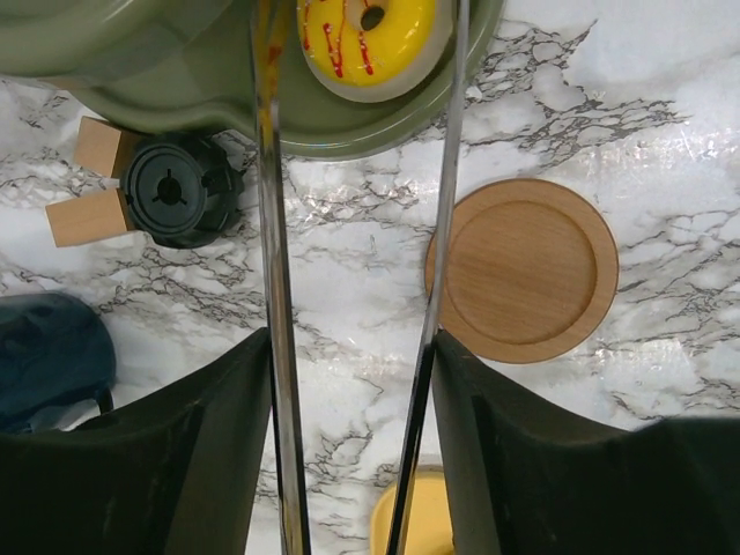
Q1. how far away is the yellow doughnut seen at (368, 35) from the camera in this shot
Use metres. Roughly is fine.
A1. 0.19

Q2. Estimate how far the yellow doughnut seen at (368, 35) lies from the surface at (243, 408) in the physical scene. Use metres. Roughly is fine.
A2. 0.16

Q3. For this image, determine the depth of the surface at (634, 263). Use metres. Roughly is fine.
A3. 0.21

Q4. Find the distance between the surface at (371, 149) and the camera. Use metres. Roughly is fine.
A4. 0.22

